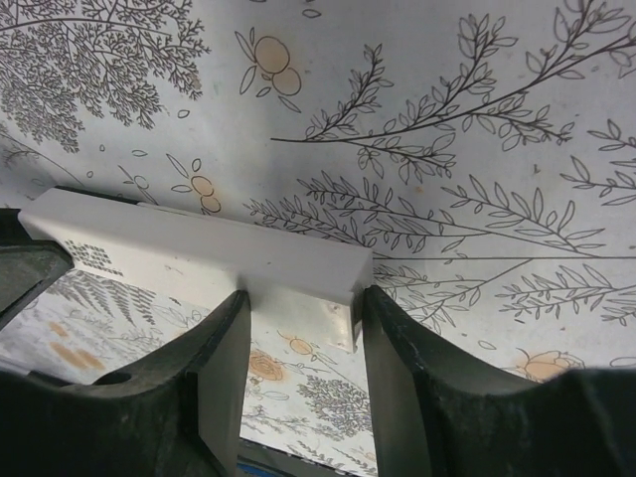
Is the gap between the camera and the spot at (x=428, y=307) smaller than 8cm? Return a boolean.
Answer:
false
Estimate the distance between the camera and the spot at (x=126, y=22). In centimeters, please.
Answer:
12.3
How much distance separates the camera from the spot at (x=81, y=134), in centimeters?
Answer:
16.6
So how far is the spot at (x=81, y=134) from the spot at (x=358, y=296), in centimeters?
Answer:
12.4
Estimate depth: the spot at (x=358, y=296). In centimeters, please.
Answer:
13.5
